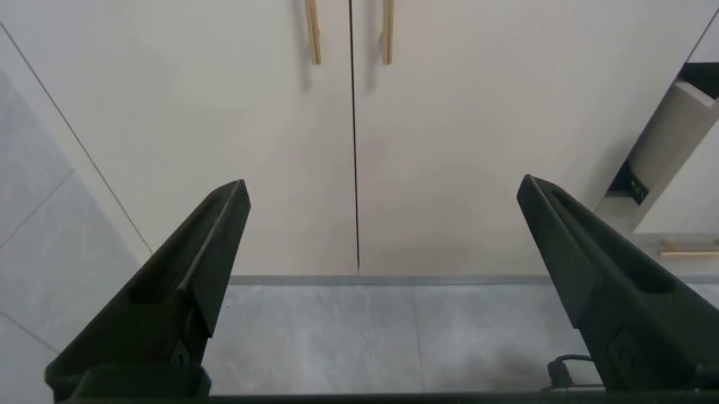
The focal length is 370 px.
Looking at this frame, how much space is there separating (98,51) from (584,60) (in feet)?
1.79

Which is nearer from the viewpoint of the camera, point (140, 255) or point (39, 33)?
point (39, 33)

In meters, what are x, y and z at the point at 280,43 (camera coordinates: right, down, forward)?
(-0.085, -0.178, 0.393)

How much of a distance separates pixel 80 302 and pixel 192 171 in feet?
0.89

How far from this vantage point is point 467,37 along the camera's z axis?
39.2 centimetres

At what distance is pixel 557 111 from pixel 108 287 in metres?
0.72

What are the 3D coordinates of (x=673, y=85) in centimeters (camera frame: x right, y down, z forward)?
(39.0, -15.1, 44.6)

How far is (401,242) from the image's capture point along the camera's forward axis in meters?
0.62

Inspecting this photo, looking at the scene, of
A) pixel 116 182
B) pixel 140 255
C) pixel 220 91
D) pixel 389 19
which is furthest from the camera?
pixel 140 255

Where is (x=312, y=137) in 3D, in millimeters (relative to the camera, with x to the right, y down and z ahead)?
(-60, -91, 476)

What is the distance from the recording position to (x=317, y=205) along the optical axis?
0.56 metres

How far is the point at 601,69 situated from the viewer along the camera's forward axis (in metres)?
0.42

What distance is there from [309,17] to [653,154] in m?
0.51

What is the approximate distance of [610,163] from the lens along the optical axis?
1.692 feet

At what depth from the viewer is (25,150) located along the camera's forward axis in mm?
445

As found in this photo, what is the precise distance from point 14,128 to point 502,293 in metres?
0.84

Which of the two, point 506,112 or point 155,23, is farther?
point 506,112

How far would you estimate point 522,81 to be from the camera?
427mm

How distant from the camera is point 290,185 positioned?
0.53 metres

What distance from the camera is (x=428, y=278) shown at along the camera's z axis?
0.77m

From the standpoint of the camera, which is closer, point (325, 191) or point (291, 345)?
point (325, 191)

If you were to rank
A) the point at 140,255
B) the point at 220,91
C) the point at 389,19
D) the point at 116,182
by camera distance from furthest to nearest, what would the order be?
the point at 140,255 → the point at 116,182 → the point at 220,91 → the point at 389,19

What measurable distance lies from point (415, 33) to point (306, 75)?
0.13 m
